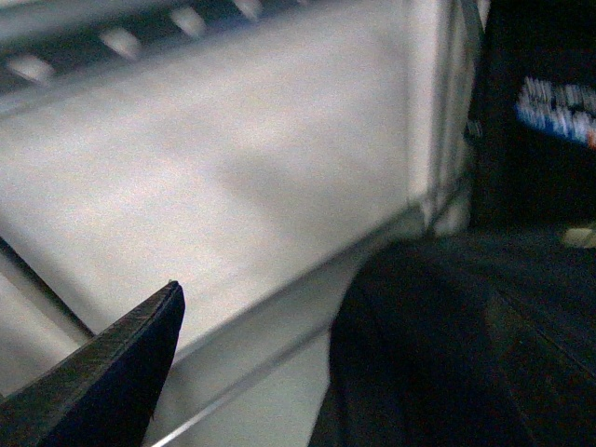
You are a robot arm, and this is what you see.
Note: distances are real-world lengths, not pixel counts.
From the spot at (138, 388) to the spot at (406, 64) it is 0.951 metres.
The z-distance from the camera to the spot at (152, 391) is 0.086 metres.
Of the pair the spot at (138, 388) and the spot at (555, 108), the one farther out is the spot at (555, 108).
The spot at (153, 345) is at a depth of 0.082 metres.
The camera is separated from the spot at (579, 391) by 0.070 metres.
